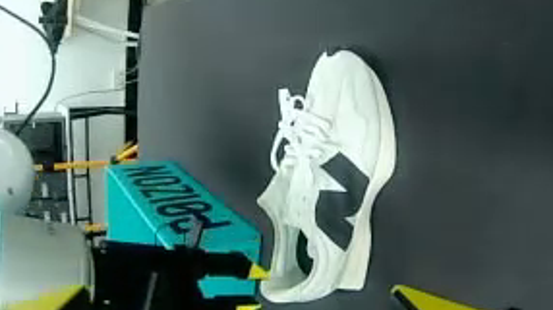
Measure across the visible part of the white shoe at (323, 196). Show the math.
True span: about 27.9 cm
Endpoints: (303, 301), (352, 52)
Apparent span = sqrt((352 - 303)^2 + (301 - 52)^2) = 254 px
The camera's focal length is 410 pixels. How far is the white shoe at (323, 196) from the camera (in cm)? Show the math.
Distance from the camera = focal length * true span / apparent span = 410 * 27.9 / 254 = 45.0 cm
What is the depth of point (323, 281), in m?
0.432
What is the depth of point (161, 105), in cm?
101.2
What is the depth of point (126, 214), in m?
0.950
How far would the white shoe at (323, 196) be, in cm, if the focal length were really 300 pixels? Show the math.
Distance from the camera = focal length * true span / apparent span = 300 * 27.9 / 254 = 33.0 cm
